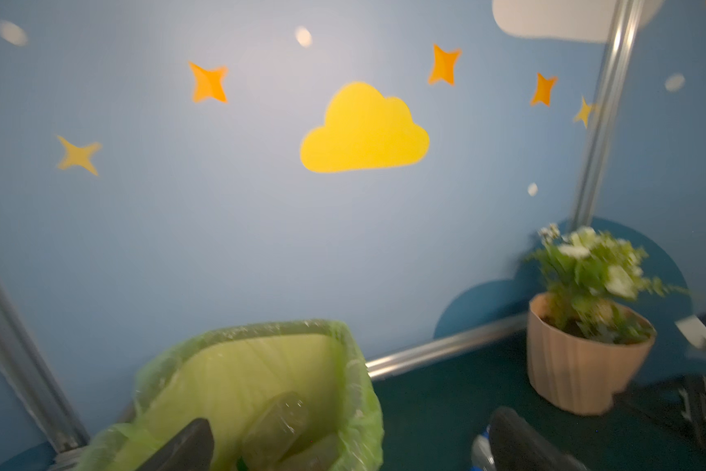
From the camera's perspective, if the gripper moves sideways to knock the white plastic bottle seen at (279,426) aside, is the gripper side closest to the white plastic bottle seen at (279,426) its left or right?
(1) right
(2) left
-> (2)
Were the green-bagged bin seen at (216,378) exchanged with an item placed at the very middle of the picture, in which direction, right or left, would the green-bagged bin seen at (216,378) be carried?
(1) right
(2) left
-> (1)
